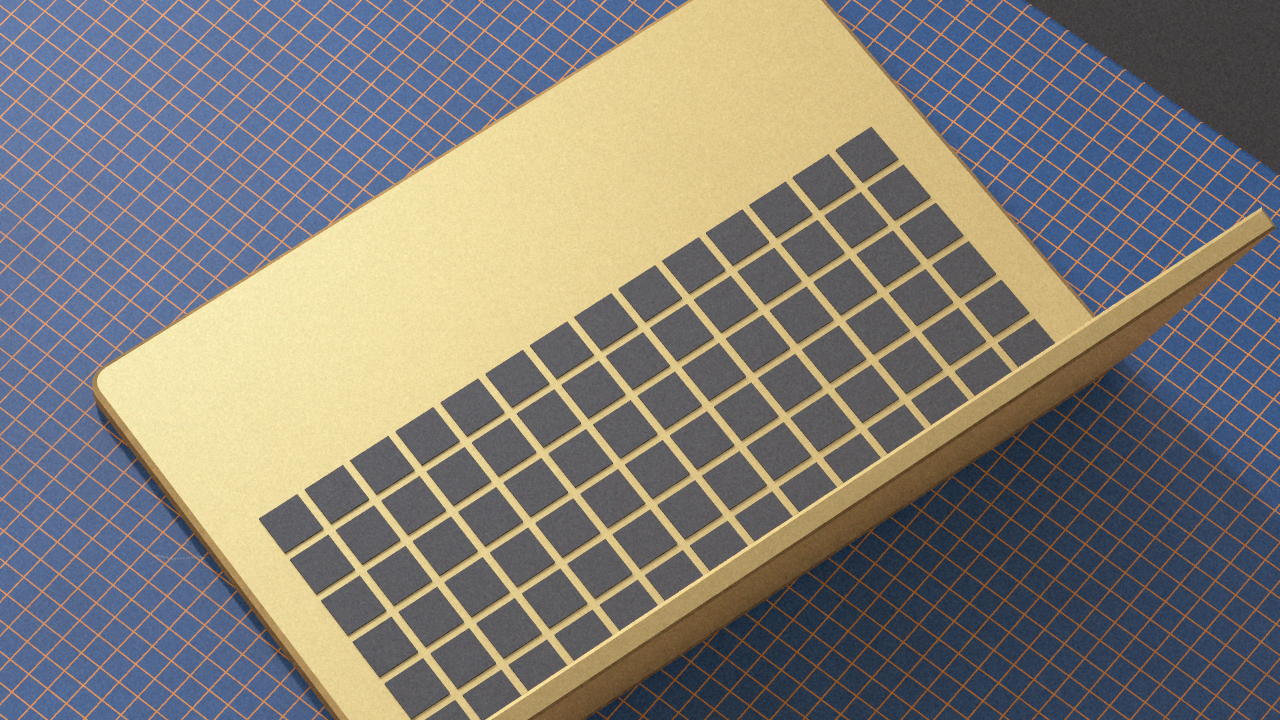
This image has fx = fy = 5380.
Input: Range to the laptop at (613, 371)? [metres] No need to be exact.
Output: 1.9 m.
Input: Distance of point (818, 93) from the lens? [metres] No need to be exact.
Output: 1.9 m.
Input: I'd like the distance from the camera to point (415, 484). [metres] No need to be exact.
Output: 1.9 m.
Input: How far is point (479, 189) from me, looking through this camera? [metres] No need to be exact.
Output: 1.9 m.
